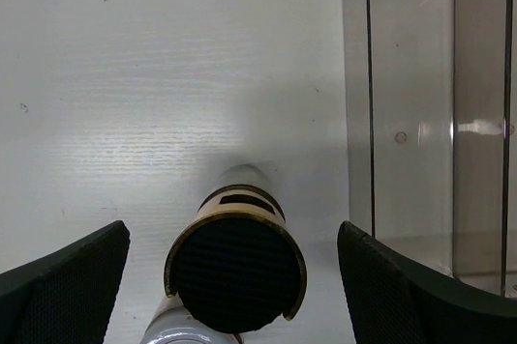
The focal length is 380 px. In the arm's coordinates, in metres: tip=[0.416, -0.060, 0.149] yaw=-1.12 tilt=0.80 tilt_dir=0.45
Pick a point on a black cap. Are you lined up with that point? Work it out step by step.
Black cap: pixel (237, 272)
Where the gripper would land if it went straight down: (230, 226)
Error right in the picture: about 0.003 m
Error up in the picture: about -0.007 m
Picture right, in the arm's axes = (cos(yaw), sin(yaw)) = (cos(-1.12), sin(-1.12)) = (0.436, -0.900)
Picture up, in the arm's axes = (-sin(yaw), cos(yaw)) = (0.900, 0.436)
Move = error right * picture right + error up * picture up = 0.003 * (0.436, -0.900) + (-0.007) * (0.900, 0.436) = (-0.005, -0.006) m
New position = tip + move = (0.416, -0.060) + (-0.005, -0.006) = (0.411, -0.066) m
Length of the move = sqrt((-0.005)^2 + (-0.006)^2) = 0.008 m
Lined up (within 0.02 m)? 0.008 < 0.02, so yes
